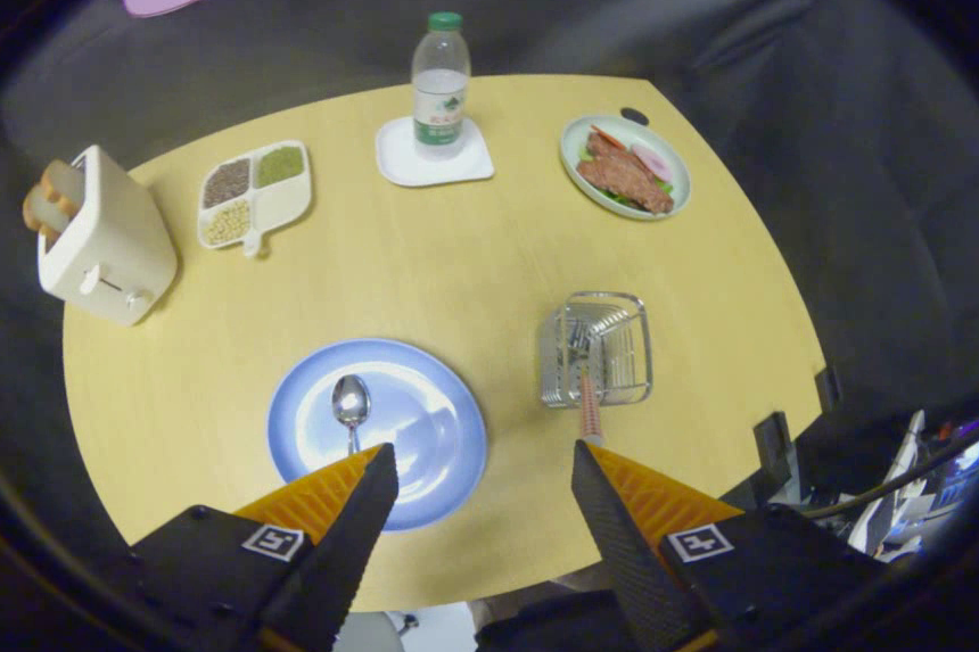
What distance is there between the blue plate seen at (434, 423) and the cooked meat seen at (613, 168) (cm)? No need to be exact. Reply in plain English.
The distance is about 42 centimeters.
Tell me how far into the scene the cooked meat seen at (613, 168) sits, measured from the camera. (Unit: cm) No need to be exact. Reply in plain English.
Approximately 45 centimeters.
